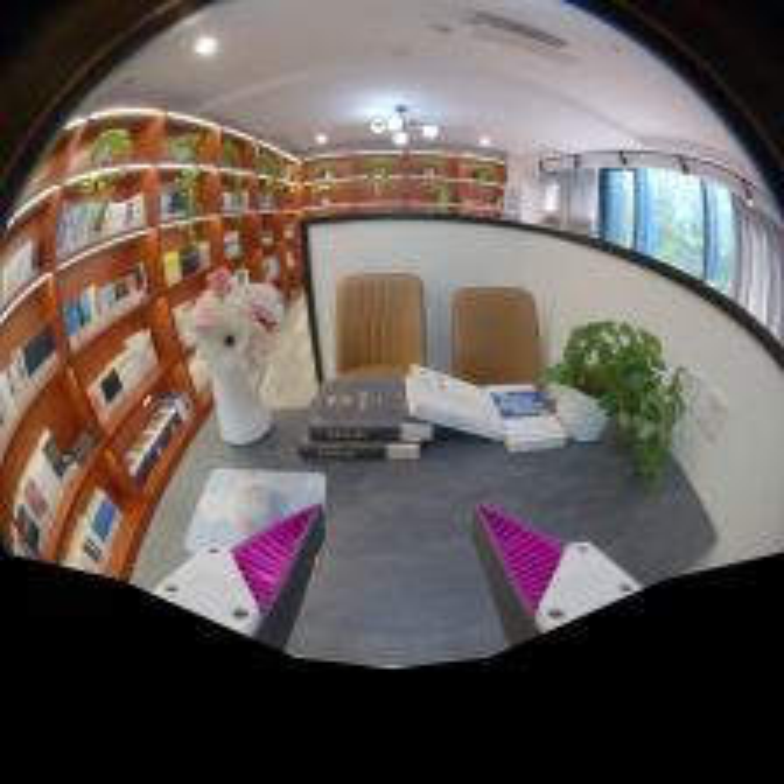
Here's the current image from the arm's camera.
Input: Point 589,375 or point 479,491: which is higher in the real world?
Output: point 589,375
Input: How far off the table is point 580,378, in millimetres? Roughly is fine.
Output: 144 mm
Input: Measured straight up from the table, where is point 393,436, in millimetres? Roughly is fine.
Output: 43 mm
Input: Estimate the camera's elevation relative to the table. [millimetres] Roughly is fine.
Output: 433 mm
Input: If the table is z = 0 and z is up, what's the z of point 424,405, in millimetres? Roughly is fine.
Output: 102 mm
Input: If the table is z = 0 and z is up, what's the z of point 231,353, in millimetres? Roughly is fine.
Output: 228 mm
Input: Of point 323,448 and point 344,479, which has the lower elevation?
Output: point 344,479
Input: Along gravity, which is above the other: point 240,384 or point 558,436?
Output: point 240,384
